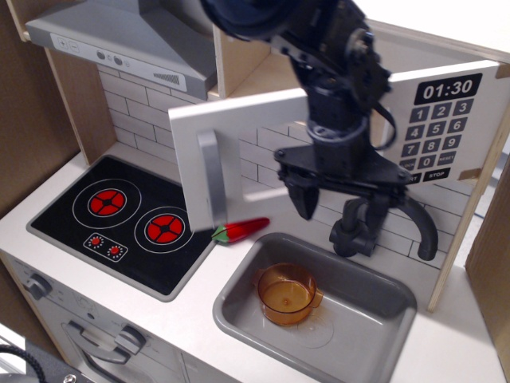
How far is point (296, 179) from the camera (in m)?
0.378
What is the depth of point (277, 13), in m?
0.201
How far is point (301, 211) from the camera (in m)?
0.408
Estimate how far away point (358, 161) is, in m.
0.352
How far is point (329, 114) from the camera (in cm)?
30.6
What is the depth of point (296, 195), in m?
0.390
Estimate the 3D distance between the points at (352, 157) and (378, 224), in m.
0.071
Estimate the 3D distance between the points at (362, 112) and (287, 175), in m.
0.099
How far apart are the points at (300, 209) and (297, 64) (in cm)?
14.3
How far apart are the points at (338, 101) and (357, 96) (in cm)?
1.2
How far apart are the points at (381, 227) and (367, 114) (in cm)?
10.9
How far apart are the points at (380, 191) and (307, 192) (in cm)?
6.2
